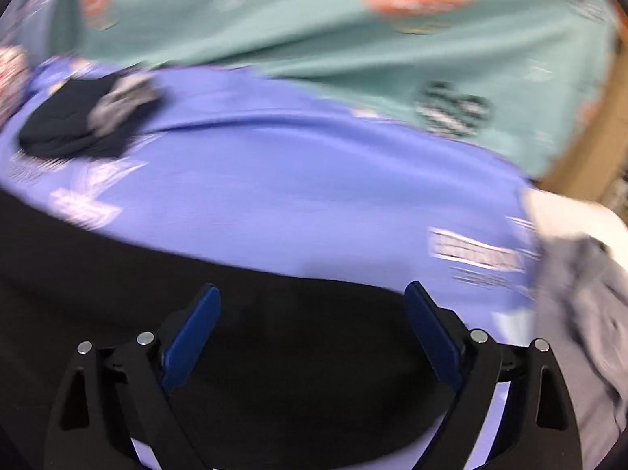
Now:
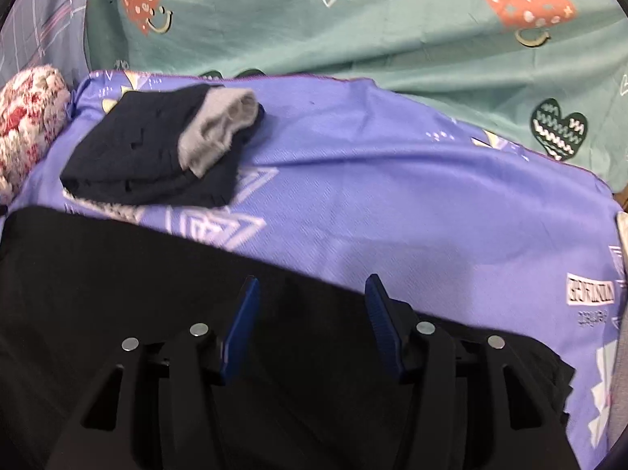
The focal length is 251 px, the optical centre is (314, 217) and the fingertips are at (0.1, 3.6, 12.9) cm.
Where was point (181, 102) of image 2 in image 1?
[99, 87]
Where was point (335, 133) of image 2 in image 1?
[210, 106]
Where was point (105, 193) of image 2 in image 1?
[45, 148]
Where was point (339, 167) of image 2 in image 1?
[208, 130]
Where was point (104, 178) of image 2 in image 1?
[44, 138]
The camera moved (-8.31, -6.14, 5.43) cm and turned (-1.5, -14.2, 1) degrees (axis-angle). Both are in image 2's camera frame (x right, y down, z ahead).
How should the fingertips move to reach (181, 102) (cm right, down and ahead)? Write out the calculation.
Same point in image 1: (99, 87)
Lens distortion: too large to triangulate
Depth ≈ 20.6 cm
Right of the camera ≈ -13.3 cm
Down from the camera ≈ -11.6 cm
Offset = (right, down, depth) − fingertips = (-13.3, -11.6, 20.6) − (0.1, 3.6, 12.9) = (-13.4, -15.2, 7.7) cm
Would closing now pinch that exact spot? no
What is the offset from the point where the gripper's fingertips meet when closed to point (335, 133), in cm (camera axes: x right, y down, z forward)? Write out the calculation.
Same point in image 1: (210, 106)
Lens distortion: too large to triangulate
Depth ≈ 24.0 cm
Right of the camera ≈ 2.2 cm
Down from the camera ≈ -8.5 cm
Offset = (right, down, depth) − fingertips = (2.2, -8.5, 24.0) − (0.1, 3.6, 12.9) = (2.1, -12.1, 11.1) cm
Would closing now pinch that exact spot? no
